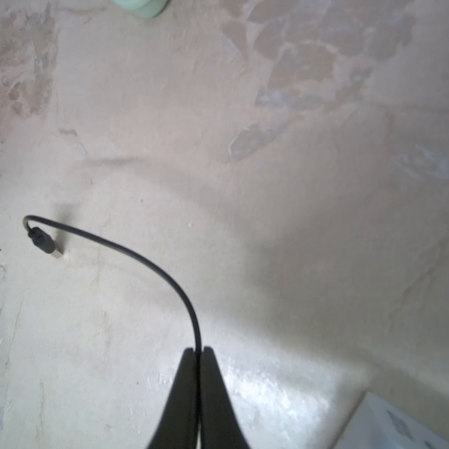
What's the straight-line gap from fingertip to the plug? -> 14.1cm.
